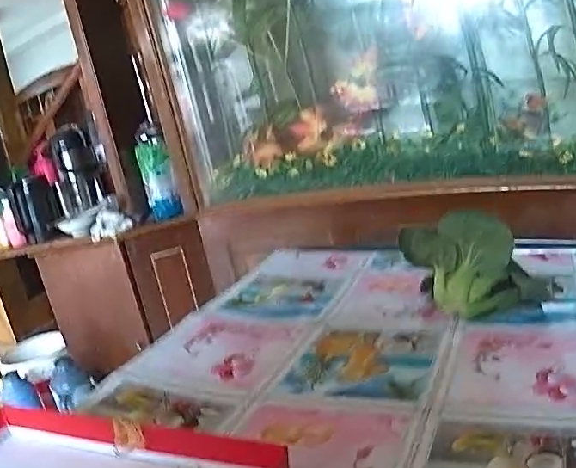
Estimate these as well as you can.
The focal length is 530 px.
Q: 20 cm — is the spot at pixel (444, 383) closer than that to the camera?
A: No
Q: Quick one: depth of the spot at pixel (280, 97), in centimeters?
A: It's 149.1 cm away.
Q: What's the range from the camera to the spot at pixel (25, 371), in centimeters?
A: The camera is 168.2 cm from the spot at pixel (25, 371).
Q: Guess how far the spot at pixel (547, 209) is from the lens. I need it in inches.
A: I'd say 48.4 in.
